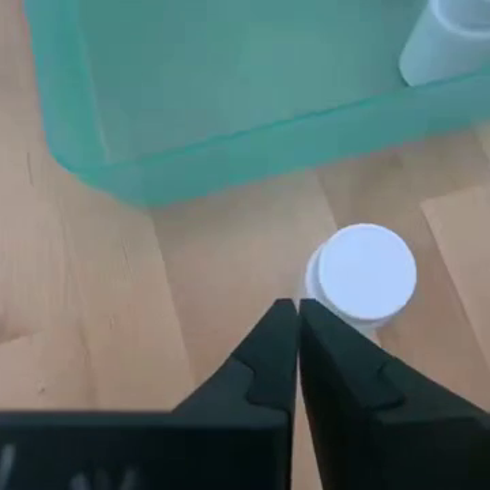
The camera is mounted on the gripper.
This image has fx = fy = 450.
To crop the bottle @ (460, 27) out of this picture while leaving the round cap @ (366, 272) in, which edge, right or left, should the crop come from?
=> right
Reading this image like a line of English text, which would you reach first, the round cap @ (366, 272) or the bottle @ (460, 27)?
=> the round cap
